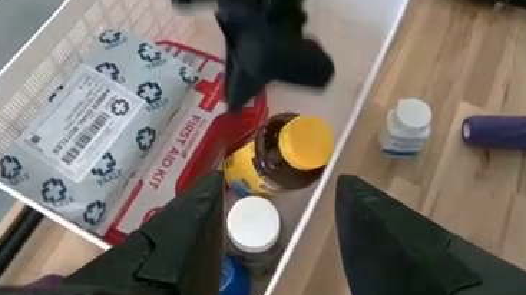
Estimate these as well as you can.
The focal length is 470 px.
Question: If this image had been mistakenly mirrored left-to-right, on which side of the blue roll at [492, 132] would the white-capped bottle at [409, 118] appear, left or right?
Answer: right

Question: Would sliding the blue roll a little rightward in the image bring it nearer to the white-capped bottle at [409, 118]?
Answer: no

